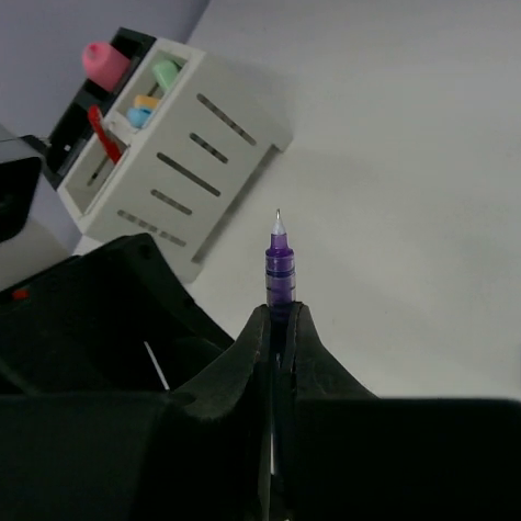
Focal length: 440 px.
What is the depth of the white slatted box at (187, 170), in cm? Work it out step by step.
Real size ≈ 14.7 cm
Edges: (107, 115), (232, 201)
Size in pixels = √((232 - 107)² + (201 - 115)²) = 152 px
Distance = focal length · real size / size in pixels = 440 · 14.7 / 152 = 42.6 cm
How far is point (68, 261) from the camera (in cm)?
17.8
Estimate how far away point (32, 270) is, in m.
0.169
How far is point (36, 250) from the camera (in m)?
0.175
